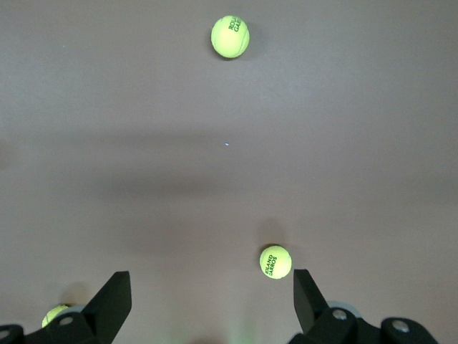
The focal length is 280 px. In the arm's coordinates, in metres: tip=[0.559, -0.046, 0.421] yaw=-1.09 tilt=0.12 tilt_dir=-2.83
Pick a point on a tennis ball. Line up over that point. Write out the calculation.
Tennis ball: pixel (230, 31)
Spot straight below the gripper: (227, 154)
Error right in the picture ≈ 0.011 m
Error up in the picture ≈ 0.221 m
Picture right, in the arm's axes = (cos(yaw), sin(yaw)) = (cos(-1.09), sin(-1.09)) = (0.462, -0.887)
Picture up, in the arm's axes = (-sin(yaw), cos(yaw)) = (0.887, 0.462)
Move = error right · picture right + error up · picture up = 0.011 · (0.462, -0.887) + 0.221 · (0.887, 0.462) = (0.201, 0.092) m
Target = tip + move = (0.559, -0.046) + (0.201, 0.092) = (0.760, 0.046) m
Length of the move = √(0.201² + 0.092²) = 0.221 m
Already lined up (within 0.02 m)? 0.221 ≥ 0.02, so no
